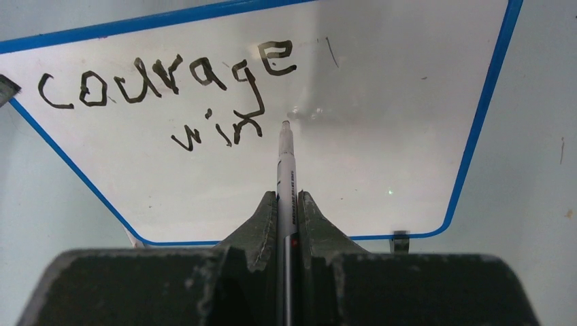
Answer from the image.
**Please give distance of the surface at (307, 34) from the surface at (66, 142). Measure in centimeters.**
19.5 cm

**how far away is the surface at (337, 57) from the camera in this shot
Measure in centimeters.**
14.8 cm

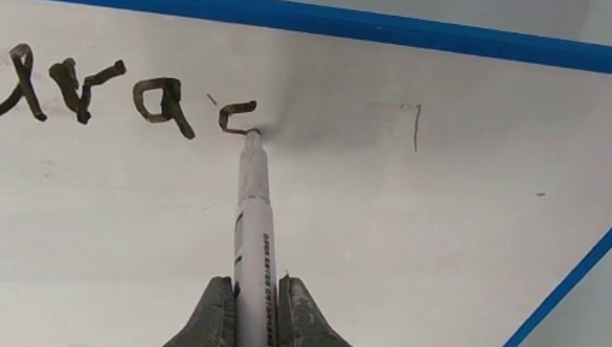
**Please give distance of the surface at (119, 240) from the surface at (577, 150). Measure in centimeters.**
15.2 cm

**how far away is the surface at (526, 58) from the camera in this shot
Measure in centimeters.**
16.2 cm

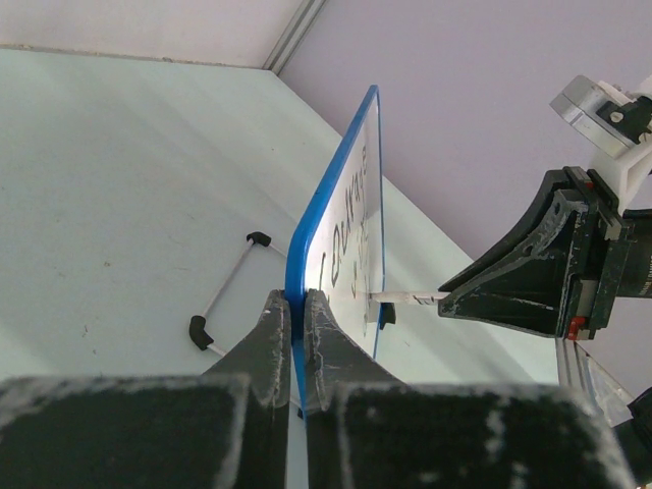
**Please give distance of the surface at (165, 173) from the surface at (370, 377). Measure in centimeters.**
38.7 cm

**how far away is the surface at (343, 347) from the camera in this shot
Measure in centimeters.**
9.4 cm

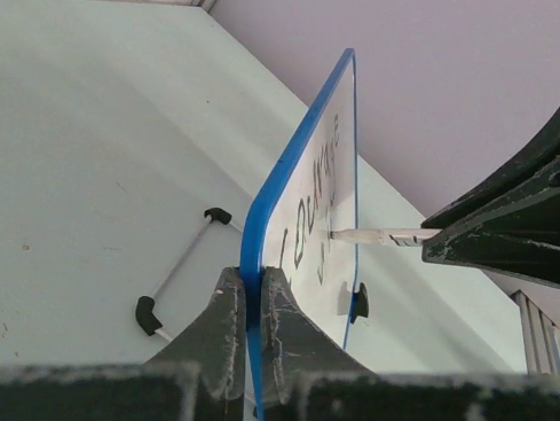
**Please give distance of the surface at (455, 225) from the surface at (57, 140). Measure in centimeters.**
30.1 cm

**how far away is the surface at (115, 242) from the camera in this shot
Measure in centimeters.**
34.9 cm

